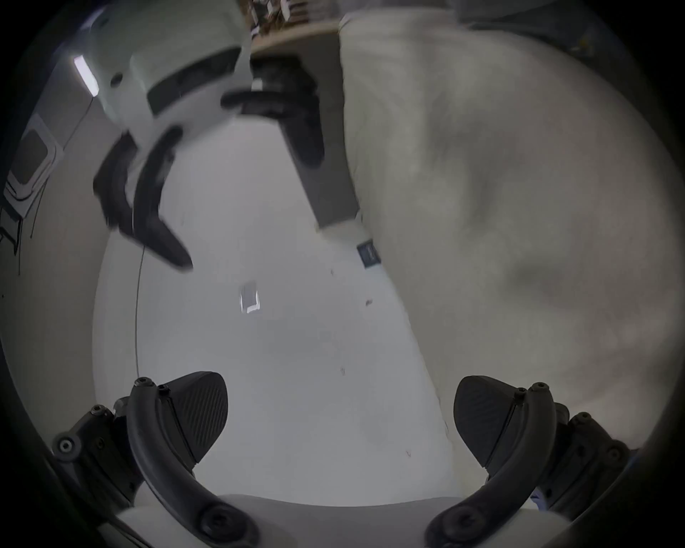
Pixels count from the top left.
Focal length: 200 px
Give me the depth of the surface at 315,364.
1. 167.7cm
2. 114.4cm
2
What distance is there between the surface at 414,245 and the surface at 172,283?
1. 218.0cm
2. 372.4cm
1
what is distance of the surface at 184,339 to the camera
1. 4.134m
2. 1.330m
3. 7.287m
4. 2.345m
2
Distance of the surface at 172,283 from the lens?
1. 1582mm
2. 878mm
1
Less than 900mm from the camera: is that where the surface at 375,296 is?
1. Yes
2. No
2
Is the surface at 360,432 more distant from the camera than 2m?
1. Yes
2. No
2
